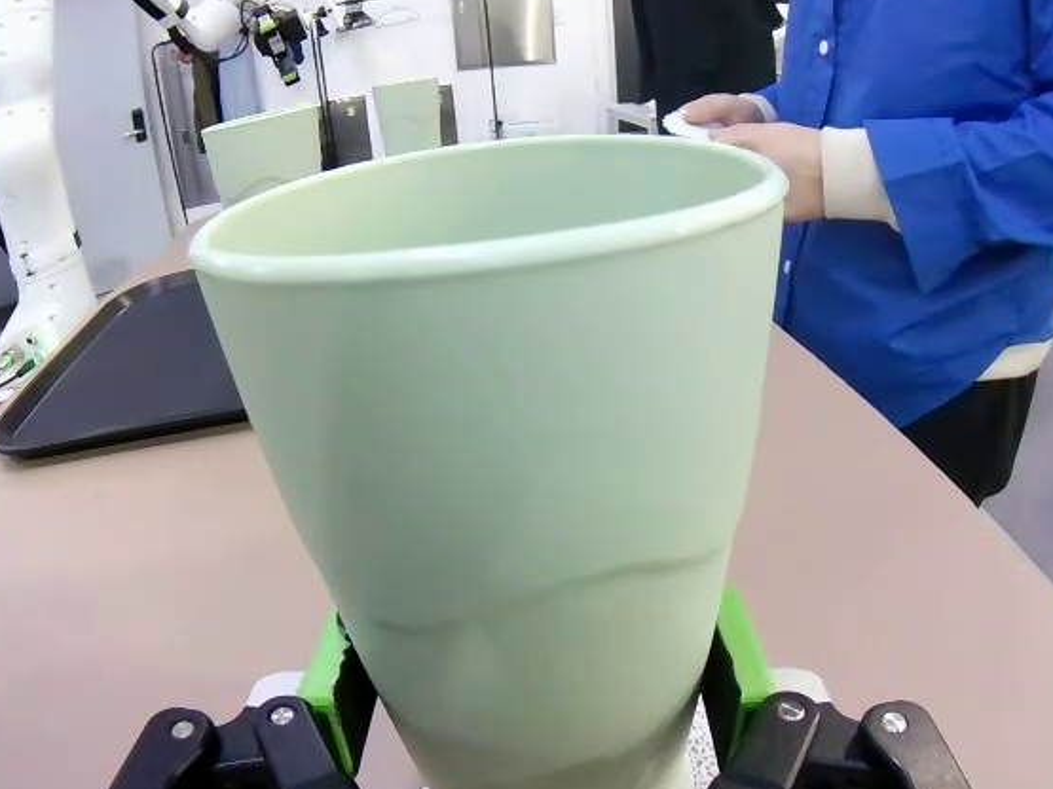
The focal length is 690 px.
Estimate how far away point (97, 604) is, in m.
0.251
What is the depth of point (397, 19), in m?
3.493
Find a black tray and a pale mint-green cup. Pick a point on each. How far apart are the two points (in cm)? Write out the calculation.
Black tray: at (141, 374), depth ≈ 44.4 cm
Pale mint-green cup: at (496, 346), depth ≈ 6.0 cm
Difference in the image plane ≈ 28.1 cm
Depth difference = 44.4 - 6.0 = 38.4 cm
Straight-line distance = √(difference in the image plane² + depth difference²) = √(28.1² + 38.4²) = 47.6 cm
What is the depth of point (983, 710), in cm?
17.6
